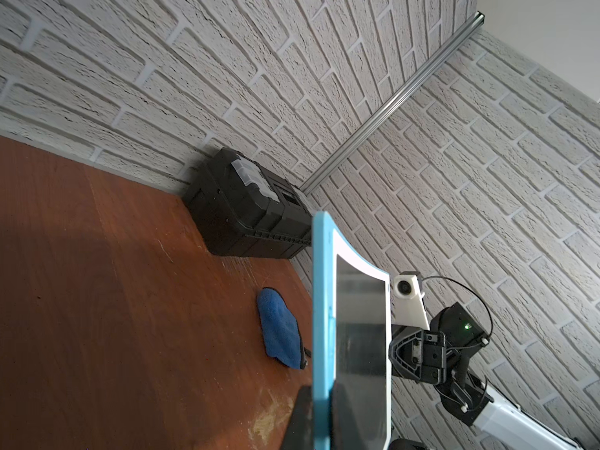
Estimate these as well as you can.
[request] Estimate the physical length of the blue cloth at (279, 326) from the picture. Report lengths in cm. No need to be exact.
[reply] It's 18 cm long.
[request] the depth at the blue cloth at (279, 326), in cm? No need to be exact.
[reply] Close to 57 cm.
